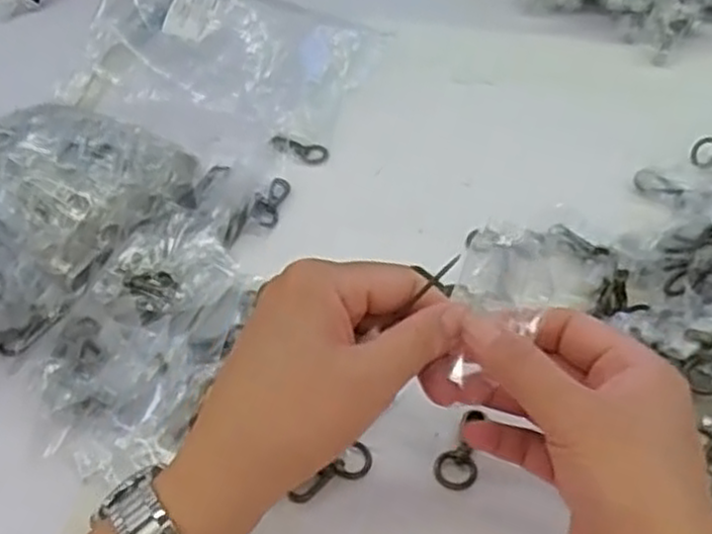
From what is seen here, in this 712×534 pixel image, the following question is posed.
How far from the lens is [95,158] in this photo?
512 mm

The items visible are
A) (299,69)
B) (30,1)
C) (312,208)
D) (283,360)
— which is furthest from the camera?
(30,1)

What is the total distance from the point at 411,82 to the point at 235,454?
0.429 meters

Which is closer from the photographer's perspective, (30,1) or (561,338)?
(561,338)

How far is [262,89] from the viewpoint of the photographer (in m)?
0.627

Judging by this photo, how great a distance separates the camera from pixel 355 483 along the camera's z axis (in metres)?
0.416

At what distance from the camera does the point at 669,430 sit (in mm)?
315

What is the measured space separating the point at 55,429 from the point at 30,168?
0.589 feet

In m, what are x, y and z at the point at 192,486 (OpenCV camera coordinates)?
(-0.066, 0.089, 0.305)

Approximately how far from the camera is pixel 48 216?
0.493m

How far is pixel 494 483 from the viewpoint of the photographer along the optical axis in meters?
0.413

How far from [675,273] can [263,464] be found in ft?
1.004

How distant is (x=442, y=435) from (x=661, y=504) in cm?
15.5

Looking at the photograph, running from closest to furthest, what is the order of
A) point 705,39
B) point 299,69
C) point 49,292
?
point 49,292 → point 299,69 → point 705,39

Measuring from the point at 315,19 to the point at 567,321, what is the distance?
419mm

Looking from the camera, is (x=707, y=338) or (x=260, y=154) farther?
(x=260, y=154)

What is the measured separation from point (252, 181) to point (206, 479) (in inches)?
11.99

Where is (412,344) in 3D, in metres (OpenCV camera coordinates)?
(0.024, 0.034, 0.339)

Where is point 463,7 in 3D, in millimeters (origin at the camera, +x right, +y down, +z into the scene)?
(106, -259, 778)

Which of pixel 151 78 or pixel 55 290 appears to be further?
pixel 151 78

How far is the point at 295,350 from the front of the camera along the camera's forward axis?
0.312m

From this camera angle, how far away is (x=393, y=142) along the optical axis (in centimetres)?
62.2

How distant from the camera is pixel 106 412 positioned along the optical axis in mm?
424
